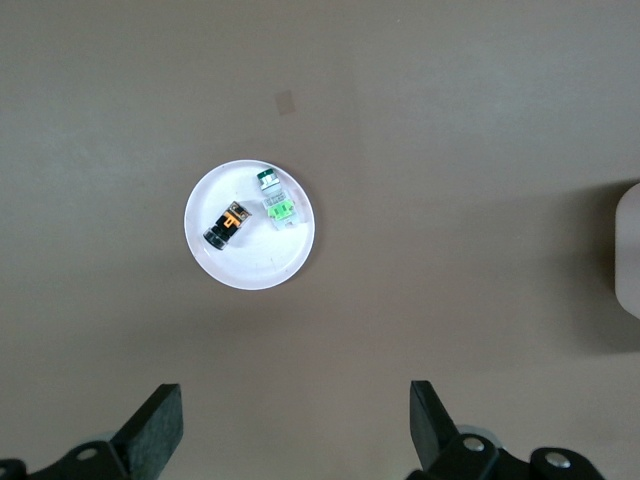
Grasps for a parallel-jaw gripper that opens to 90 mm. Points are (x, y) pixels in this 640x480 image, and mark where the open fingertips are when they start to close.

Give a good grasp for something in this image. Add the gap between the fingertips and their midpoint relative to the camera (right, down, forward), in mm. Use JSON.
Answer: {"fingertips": [[277, 264], [290, 283]], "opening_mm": 35, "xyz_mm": [-58, 44, 573]}

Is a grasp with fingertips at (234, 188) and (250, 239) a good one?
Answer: Yes

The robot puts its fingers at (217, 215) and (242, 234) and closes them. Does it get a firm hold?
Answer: Yes

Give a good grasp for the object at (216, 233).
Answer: [[217, 211], [244, 234]]

